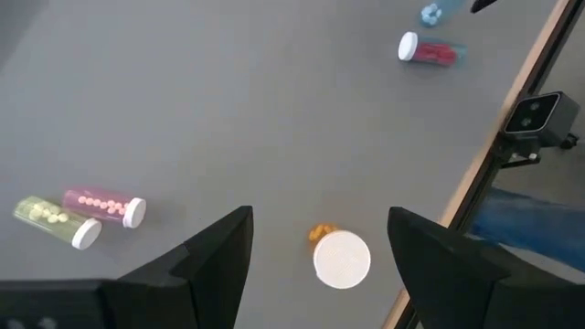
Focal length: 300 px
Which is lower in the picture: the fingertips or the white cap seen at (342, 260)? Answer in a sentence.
The white cap seen at (342, 260) is lower in the picture.
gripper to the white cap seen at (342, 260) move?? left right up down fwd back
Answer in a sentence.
2.6 centimetres to the right, 9.2 centimetres down and 9.6 centimetres forward to get there.
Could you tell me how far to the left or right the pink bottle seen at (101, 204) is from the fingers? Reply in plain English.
Roughly 18.8 centimetres to the left for the pink bottle seen at (101, 204).
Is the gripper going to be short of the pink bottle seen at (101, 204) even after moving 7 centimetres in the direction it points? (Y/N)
Y
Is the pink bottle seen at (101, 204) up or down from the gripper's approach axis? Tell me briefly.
Move the gripper down.
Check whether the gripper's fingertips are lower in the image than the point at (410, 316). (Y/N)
N.
